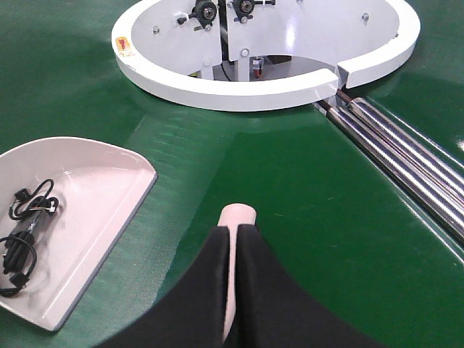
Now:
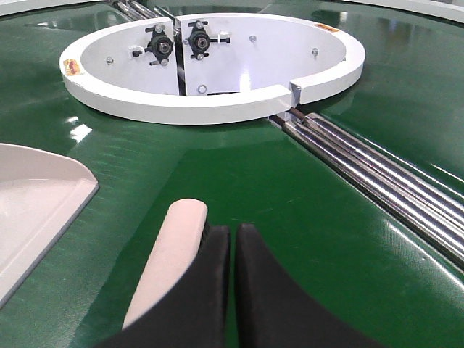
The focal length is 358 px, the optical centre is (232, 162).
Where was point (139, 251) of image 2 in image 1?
[195, 242]
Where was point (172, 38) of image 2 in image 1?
[216, 3]
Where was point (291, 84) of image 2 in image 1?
[338, 67]
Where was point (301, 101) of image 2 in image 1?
[347, 85]
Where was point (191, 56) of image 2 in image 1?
[235, 19]
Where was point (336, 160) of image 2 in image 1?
[379, 154]
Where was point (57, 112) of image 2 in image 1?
[113, 94]
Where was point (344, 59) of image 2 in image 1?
[397, 34]
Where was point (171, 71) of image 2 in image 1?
[214, 36]
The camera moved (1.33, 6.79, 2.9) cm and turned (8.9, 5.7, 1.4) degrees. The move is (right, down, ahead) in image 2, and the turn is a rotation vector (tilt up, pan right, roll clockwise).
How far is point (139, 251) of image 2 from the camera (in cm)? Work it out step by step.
In image 1: (195, 242)
Lens distortion: small
Without the rotation = (195, 242) rotated by (-8.9, -5.7, -1.4) degrees = (158, 306)
Parallax in y = 306 - 251 = 55 px
Pixels from centre = 306 - 162 = 144 px
Depth = (focal length * move down - pixels from centre * move ahead) / parallax = (358 * 6.79 - 144 * 2.9) / 55 = (2430.82 - 417.6) / 55 = 2013.22 / 55 = 36.6 cm
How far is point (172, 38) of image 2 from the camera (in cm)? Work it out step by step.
In image 1: (216, 3)
Lens distortion: small
Without the rotation = (216, 3) rotated by (-8.9, -5.7, -1.4) degrees = (179, 65)
Parallax in y = 65 - 38 = 27 px
Pixels from centre = 65 - 162 = -97 px
Depth = (focal length * move down - pixels from centre * move ahead) / parallax = (358 * 6.79 - (-97) * 2.9) / 27 = (2430.82 - (-281.3)) / 27 = 2712.12 / 27 = 100.4 cm
